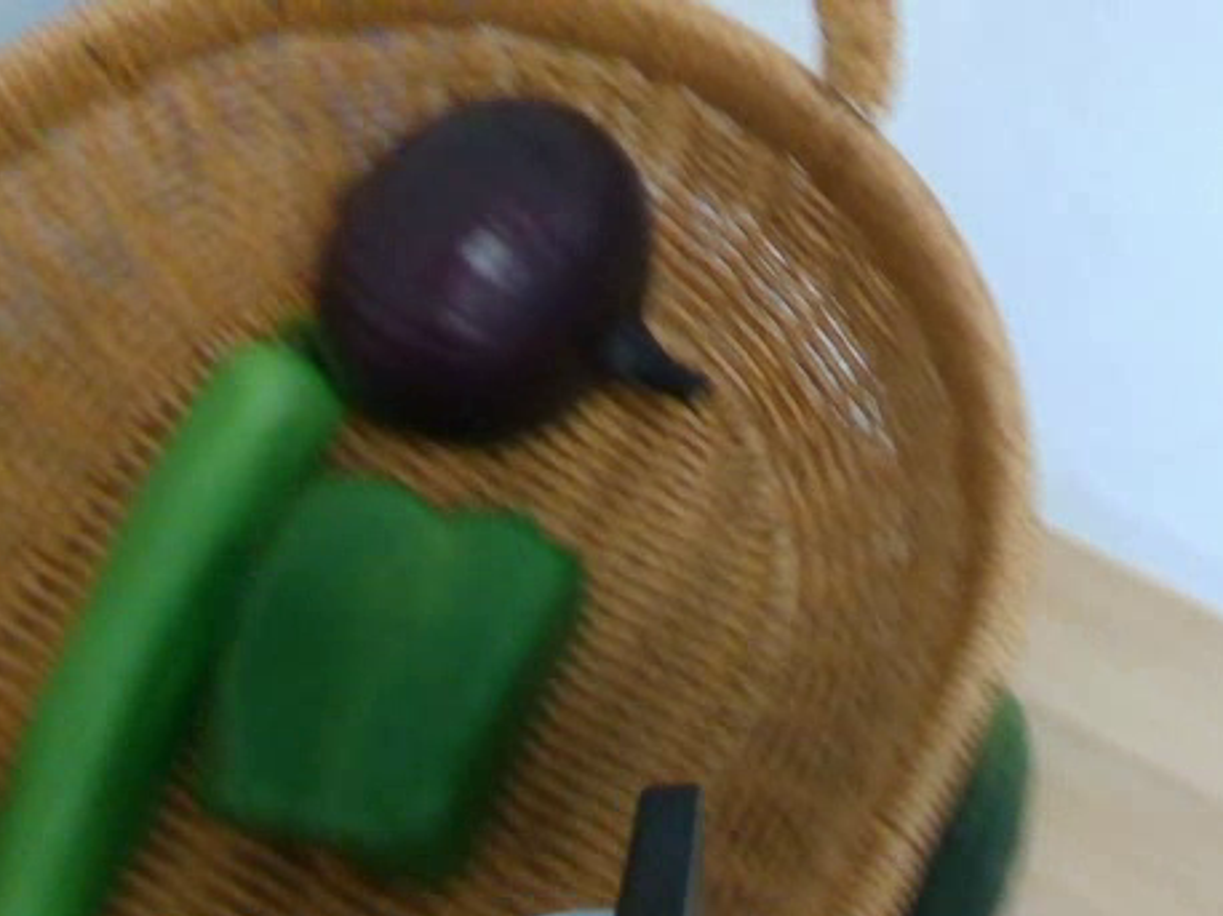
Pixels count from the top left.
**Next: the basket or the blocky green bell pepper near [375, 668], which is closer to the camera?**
The blocky green bell pepper

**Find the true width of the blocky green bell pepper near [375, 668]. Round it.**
About 6 centimeters

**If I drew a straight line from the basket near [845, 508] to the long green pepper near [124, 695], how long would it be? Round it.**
About 17 centimeters

